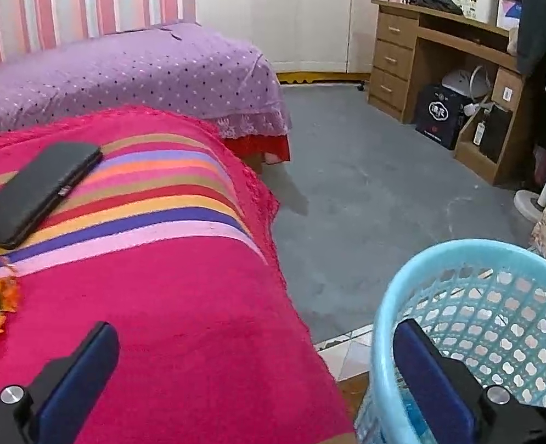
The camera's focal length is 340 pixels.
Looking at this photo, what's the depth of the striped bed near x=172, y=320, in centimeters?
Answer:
around 18.3 cm
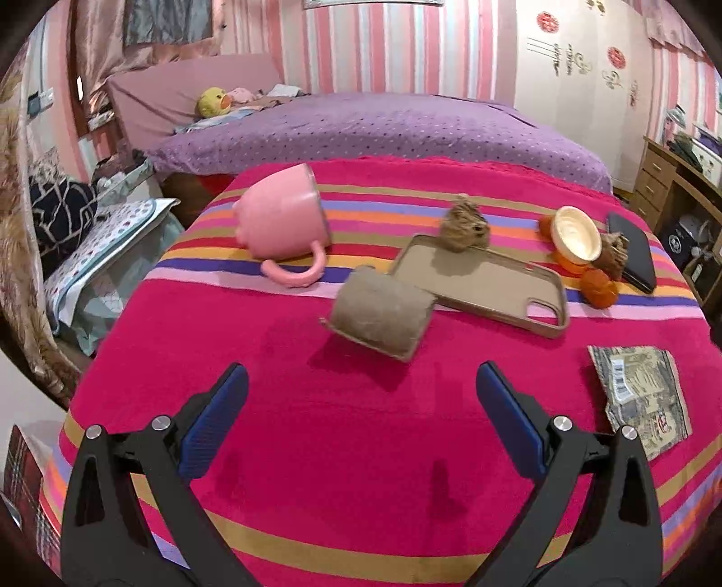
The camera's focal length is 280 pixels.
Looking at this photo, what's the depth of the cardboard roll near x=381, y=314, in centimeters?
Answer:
around 16.0 cm
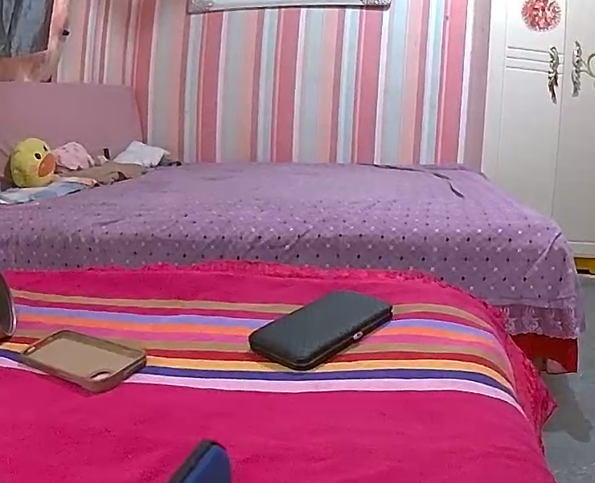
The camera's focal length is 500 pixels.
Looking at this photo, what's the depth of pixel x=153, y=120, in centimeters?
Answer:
around 330.2 cm
